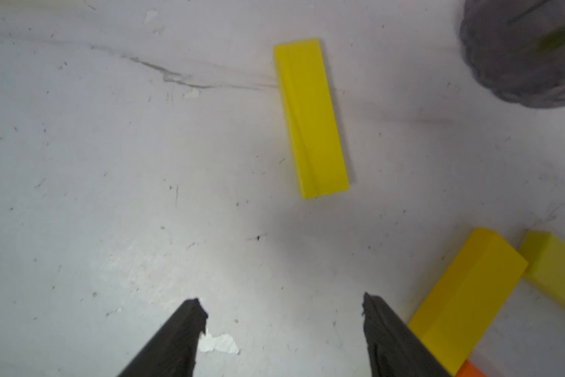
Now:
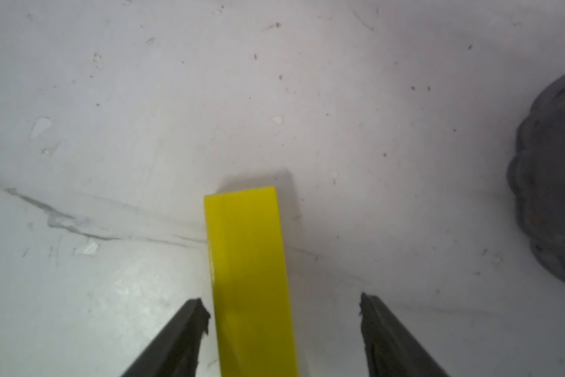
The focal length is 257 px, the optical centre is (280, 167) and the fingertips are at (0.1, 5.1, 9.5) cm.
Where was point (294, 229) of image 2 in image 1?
[327, 75]
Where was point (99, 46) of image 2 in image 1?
out of view
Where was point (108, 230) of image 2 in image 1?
[205, 82]
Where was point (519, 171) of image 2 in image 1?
[465, 27]
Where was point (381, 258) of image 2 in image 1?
[384, 91]
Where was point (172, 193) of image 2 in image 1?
[245, 56]
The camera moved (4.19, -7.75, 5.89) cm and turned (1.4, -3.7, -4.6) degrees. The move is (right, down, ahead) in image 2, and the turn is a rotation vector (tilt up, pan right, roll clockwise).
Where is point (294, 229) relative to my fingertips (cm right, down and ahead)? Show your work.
In image 1: (327, 75)
Lens distortion: small, but non-square pixels can throw off triangulation
Estimated depth: about 11.7 cm
Right of the camera: about 0.6 cm
Down from the camera: about 2.6 cm
Offset = (right, down, depth) - fingertips = (0.6, 2.6, 11.7) - (0.1, 5.1, 9.5) = (0.5, -2.5, 2.2) cm
Between the fingers? no
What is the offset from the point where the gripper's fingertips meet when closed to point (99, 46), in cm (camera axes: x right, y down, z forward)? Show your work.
In image 1: out of view, so can't triangulate
Estimated depth: about 12.1 cm
Right of the camera: about -8.6 cm
Down from the camera: about -5.3 cm
Offset = (right, down, depth) - fingertips = (-8.6, -5.3, 12.1) - (0.1, 5.1, 9.5) = (-8.7, -10.4, 2.6) cm
Between the fingers? no
